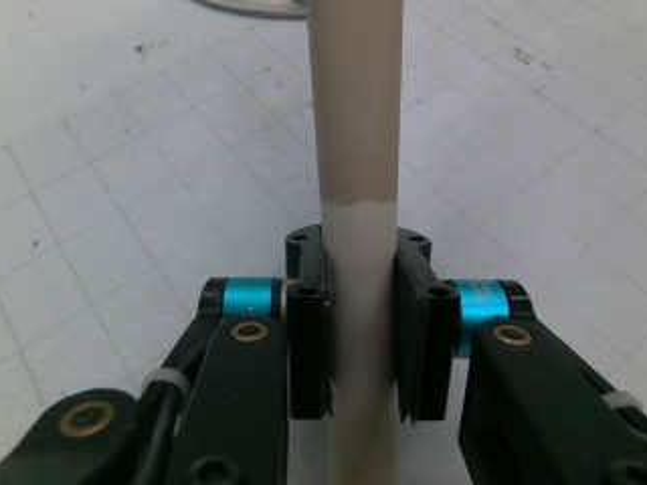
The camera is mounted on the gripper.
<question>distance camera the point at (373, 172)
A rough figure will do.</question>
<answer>8 centimetres</answer>
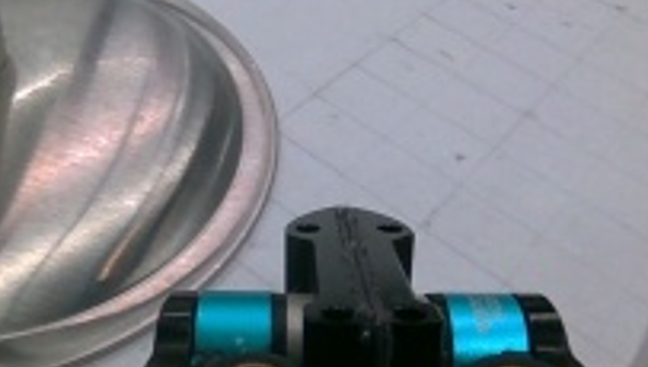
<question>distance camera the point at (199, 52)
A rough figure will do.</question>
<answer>20 centimetres</answer>
